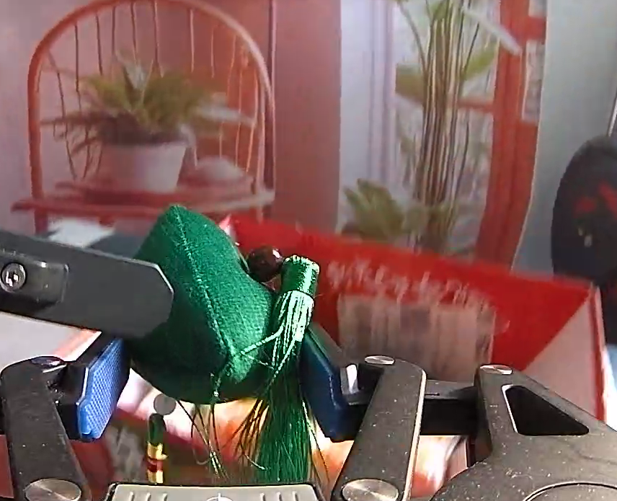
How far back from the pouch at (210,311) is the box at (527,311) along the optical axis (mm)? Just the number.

257

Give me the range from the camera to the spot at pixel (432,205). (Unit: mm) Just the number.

967

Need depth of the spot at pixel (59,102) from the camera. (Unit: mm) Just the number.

792

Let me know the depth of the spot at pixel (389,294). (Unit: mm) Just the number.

424

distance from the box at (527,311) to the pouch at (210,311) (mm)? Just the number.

322

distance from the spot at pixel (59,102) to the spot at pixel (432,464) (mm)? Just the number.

777

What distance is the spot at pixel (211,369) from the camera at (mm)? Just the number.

121

